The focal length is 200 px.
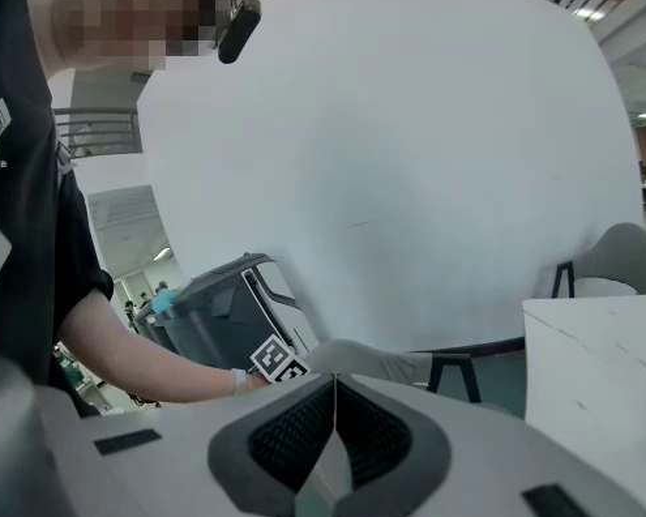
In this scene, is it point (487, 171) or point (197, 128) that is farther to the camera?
point (197, 128)

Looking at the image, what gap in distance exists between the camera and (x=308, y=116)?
1.050 m

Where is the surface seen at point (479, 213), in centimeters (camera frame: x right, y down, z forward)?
(77.9, -24.4, 81.9)

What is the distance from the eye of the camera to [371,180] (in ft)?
3.325

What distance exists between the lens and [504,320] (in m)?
0.861

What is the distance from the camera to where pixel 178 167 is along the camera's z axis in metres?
1.638

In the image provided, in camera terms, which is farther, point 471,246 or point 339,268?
point 339,268

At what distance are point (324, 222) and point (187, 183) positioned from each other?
4.692ft

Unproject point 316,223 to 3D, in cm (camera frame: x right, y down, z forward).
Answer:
(-4.1, -21.3, 121.1)

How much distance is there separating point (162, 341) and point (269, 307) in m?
0.894

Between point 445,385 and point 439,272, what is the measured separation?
722mm

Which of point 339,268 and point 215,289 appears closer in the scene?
point 215,289

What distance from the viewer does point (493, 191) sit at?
2.496 feet

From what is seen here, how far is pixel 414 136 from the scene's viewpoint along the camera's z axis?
0.861 m

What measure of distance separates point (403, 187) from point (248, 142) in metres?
1.069

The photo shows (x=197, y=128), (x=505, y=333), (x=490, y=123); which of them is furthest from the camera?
(x=197, y=128)

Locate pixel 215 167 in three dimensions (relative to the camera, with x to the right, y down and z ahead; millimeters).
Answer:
(-852, -729, 1433)

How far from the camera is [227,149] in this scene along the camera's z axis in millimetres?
1342

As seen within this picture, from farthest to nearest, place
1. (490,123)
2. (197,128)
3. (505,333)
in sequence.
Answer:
(197,128) → (505,333) → (490,123)

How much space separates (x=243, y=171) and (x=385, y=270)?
3.885 ft

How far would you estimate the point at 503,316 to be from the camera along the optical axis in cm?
86.1

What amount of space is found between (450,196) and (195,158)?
1.949 m

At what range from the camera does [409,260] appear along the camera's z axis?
1.034 m
